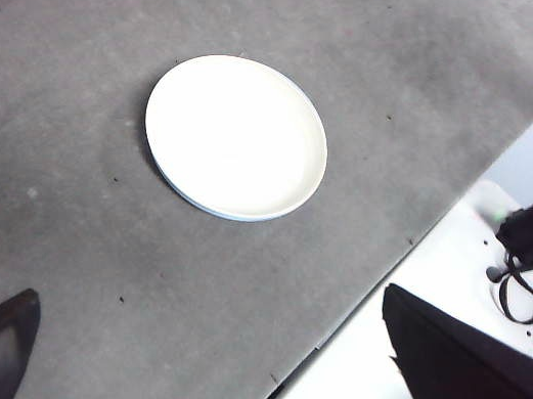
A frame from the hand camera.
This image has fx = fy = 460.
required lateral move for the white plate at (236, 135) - right
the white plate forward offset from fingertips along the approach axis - 400 millimeters
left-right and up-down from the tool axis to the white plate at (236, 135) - right: 25 millimeters; down: 55 millimeters
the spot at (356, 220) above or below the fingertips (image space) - above
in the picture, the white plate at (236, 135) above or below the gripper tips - above
